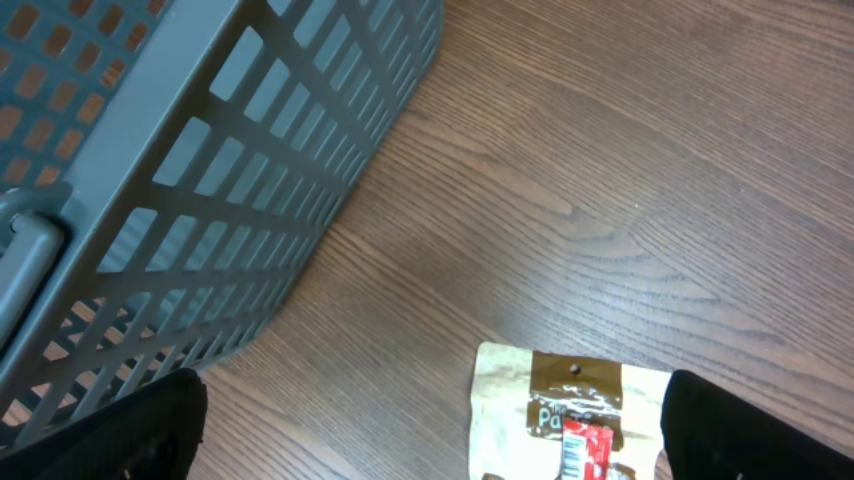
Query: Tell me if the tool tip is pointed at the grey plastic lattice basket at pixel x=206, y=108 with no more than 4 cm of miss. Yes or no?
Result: no
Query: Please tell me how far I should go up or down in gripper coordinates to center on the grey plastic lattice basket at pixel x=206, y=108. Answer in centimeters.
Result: 4.9 cm up
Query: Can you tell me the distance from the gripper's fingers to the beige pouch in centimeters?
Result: 27.2 cm
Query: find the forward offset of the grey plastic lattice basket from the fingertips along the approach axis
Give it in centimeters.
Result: 7.7 cm
